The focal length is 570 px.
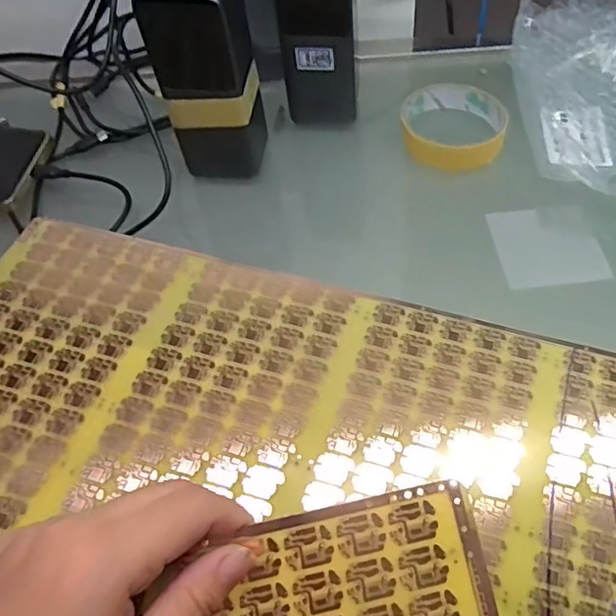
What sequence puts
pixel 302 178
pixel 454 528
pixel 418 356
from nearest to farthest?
pixel 454 528 → pixel 418 356 → pixel 302 178

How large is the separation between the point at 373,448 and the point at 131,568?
0.460 ft

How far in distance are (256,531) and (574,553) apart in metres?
0.15

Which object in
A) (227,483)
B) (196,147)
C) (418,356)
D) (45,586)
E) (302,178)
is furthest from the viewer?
(302,178)

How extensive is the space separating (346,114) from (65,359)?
277 mm

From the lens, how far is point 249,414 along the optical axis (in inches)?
12.32

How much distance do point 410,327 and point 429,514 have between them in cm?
14.1

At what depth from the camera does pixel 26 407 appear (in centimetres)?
32.7

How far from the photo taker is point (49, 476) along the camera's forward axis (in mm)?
302

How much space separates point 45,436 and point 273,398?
4.72 inches

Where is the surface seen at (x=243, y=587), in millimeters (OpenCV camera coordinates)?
(-24, 108, 216)

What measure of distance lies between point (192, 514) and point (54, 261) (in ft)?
0.79

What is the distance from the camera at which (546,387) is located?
0.30 metres

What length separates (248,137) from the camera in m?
0.41

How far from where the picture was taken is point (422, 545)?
0.693ft

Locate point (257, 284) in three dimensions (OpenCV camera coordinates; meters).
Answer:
(-0.030, -0.014, 0.365)

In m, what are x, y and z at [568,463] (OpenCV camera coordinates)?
(0.136, 0.081, 0.277)

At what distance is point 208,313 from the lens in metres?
0.36

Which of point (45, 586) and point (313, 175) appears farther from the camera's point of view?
point (313, 175)

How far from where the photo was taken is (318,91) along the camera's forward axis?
0.45 m

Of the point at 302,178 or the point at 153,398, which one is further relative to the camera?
the point at 302,178

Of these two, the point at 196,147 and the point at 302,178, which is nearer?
the point at 196,147

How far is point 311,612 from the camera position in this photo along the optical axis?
0.692 feet
